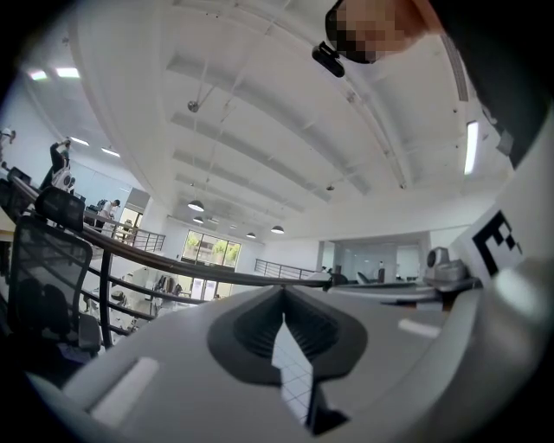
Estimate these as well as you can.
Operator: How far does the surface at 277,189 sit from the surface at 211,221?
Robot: 376.1cm
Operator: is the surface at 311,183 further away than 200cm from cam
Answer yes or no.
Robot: yes
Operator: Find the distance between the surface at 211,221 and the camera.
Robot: 611.8cm
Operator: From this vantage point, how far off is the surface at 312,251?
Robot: 507.7cm
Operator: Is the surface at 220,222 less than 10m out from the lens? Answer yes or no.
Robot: yes
